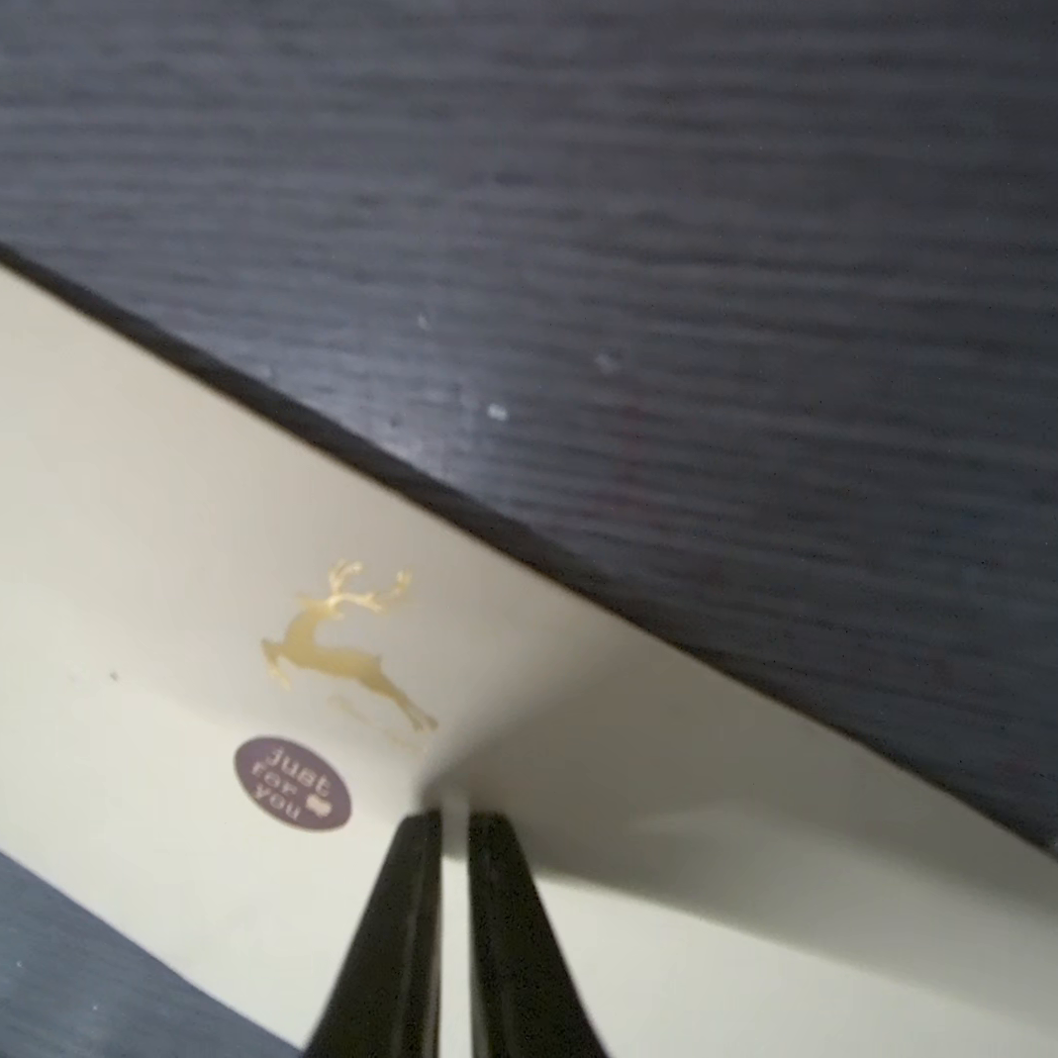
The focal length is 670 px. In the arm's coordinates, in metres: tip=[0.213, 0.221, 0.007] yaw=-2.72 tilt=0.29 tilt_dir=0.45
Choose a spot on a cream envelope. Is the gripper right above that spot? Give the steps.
Cream envelope: pixel (30, 585)
Going straight down, the gripper lands at: (478, 846)
Gap right in the image ≈ -0.066 m
Gap up in the image ≈ 0.031 m
Image right, in the arm's axes = (cos(yaw), sin(yaw)) = (cos(-2.72), sin(-2.72)) = (-0.912, -0.409)
Image up, in the arm's axes = (-sin(yaw), cos(yaw)) = (0.409, -0.912)
Move = gap right × image right + gap up × image up = -0.066 × (-0.912, -0.409) + 0.031 × (0.409, -0.912) = (0.073, -0.001) m
Target = tip + move = (0.213, 0.221) + (0.073, -0.001) = (0.286, 0.220) m
Length of the move = √(0.073² + (-0.001)²) = 0.073 m
Lined up (within 0.02 m)? 0.073 ≥ 0.02, so no
